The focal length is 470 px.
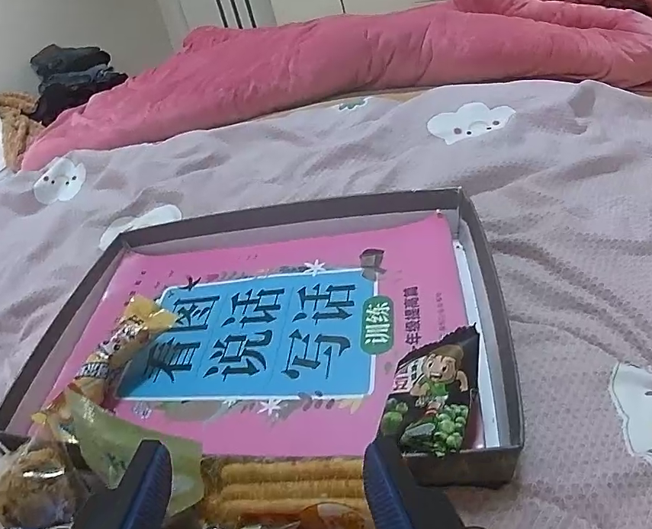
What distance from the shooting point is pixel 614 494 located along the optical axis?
6.28 inches

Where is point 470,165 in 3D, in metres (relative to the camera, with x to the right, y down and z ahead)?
(0.128, -0.089, 0.397)

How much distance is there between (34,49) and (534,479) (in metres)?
2.65

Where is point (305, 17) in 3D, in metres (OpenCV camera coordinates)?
(-0.079, -1.439, 2.443)

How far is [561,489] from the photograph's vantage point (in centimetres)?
16.9

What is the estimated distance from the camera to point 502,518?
169mm

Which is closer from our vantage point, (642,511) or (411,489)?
(411,489)

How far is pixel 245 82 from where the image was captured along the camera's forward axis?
0.73 metres

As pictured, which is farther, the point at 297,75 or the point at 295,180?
the point at 297,75

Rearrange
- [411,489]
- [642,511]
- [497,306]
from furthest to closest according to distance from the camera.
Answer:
[497,306]
[642,511]
[411,489]

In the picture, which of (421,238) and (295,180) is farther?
(295,180)

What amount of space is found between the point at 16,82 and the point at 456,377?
8.004 feet

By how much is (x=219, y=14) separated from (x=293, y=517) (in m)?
3.59

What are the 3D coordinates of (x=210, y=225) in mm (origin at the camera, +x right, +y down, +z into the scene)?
(-98, -35, 393)

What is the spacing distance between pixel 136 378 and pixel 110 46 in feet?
9.63

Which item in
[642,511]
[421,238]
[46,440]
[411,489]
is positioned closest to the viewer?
[411,489]

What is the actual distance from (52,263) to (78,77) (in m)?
1.92

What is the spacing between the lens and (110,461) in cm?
16.0

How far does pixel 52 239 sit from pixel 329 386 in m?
0.40

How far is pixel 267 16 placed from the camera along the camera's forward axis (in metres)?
3.03

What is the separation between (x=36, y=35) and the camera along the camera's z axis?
190.7cm

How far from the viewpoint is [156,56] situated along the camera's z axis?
9.896 feet

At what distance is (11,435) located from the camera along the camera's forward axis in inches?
8.59
